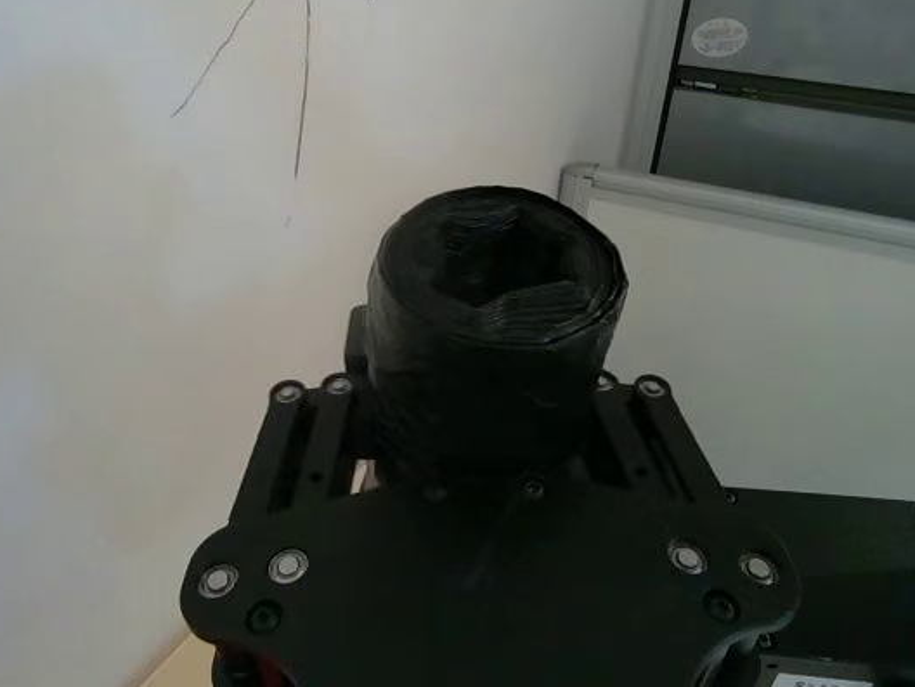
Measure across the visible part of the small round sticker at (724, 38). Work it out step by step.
True span: about 7.7 cm
Edges: (690, 38), (747, 38)
Span in pixels = 747 - 690 = 57 px
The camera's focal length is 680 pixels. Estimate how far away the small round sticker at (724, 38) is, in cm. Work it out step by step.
Distance from the camera = focal length * true span / span in pixels = 680 * 7.7 / 57 = 91.9 cm
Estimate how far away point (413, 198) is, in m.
0.455
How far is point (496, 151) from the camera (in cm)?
56.5
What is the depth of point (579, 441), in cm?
14.2
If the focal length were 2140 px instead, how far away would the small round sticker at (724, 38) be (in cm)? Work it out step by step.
Distance from the camera = focal length * true span / span in pixels = 2140 * 7.7 / 57 = 289.1 cm
